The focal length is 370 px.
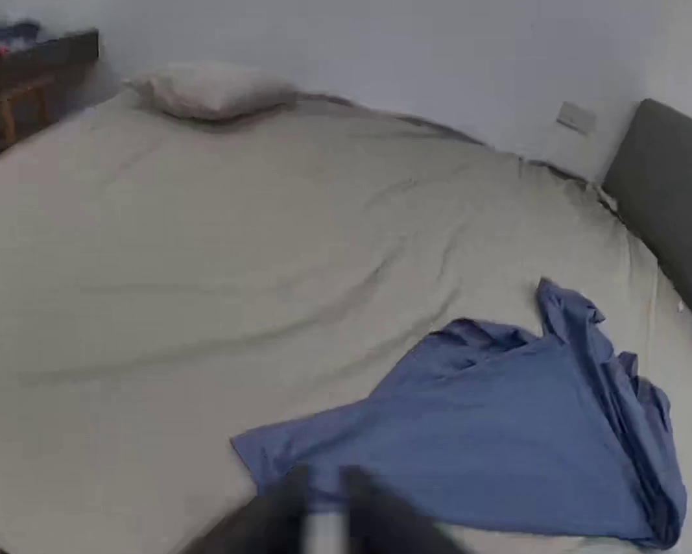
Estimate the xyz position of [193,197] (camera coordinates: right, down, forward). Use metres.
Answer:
(-0.264, -0.143, 0.601)

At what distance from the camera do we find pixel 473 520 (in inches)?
10.99

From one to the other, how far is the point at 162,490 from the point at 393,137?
3.580ft

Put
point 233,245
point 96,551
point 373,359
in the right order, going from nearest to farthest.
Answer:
1. point 96,551
2. point 373,359
3. point 233,245

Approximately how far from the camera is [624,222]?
118.3 centimetres

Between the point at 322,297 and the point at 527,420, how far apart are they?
0.984 feet

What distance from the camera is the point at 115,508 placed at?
21.7 cm

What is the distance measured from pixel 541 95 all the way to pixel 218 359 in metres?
1.49

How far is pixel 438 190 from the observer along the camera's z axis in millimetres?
841

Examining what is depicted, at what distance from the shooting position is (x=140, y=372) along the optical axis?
326 millimetres

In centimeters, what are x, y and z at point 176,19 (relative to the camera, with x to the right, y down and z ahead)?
(-64.1, -102.8, 112.7)

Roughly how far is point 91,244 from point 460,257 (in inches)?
23.52

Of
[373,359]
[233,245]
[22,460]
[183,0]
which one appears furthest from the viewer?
[183,0]

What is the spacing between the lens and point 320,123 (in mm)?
1058

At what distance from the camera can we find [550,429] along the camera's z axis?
0.38m

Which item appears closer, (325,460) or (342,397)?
(325,460)

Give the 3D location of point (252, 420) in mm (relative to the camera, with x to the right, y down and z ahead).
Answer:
(-87, 133, 318)

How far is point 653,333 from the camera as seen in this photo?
2.025 ft

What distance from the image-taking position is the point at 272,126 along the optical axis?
96.3 cm

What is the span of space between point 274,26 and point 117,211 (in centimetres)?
104.1

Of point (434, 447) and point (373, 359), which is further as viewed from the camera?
point (373, 359)

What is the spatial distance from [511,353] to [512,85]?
1212 millimetres
